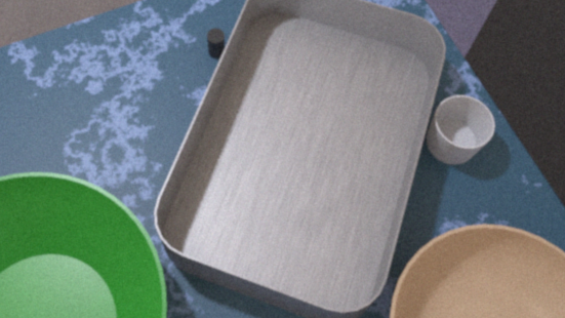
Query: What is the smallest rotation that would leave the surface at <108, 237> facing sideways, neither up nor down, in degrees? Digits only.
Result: 34
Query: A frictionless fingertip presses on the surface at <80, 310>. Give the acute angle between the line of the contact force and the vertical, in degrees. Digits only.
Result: 0
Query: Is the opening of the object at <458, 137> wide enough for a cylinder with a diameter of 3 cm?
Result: Yes
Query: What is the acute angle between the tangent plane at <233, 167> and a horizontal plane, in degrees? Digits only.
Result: 0
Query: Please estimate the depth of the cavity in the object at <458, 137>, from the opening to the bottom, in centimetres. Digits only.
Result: 4
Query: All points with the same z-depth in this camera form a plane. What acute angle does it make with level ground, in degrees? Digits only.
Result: 23
